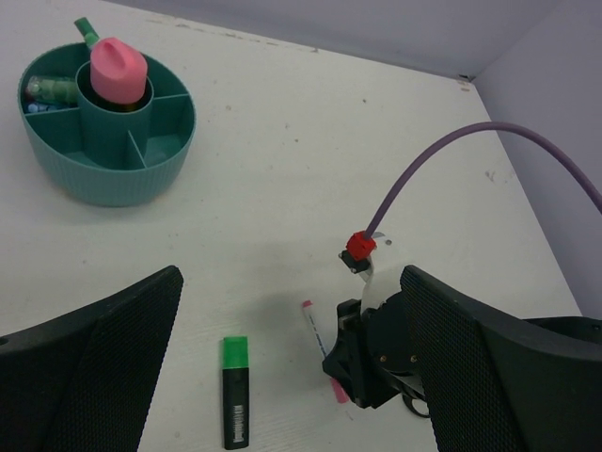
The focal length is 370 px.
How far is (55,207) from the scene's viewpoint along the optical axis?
1.221 ft

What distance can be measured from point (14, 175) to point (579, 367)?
0.465 metres

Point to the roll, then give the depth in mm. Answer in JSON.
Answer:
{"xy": [118, 71], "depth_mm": 291}

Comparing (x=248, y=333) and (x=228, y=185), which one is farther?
(x=228, y=185)

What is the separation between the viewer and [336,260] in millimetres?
499

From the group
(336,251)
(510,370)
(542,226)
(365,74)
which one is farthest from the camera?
(542,226)

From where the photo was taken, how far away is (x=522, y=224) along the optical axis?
734 mm

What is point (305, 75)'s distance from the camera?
62.2 cm

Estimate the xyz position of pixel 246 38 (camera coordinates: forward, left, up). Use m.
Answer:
(0.597, 0.098, 0.312)

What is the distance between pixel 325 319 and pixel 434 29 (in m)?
0.634

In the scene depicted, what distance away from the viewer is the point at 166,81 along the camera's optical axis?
1.269 feet

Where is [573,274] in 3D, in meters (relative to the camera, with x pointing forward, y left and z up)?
(0.740, -0.544, -0.093)

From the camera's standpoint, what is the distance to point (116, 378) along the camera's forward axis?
3.96 inches

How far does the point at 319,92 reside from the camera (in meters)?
0.620

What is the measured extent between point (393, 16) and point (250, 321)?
0.615m

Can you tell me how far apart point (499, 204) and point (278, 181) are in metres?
0.472

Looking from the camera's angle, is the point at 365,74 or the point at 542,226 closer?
the point at 365,74

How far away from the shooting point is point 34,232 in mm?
355
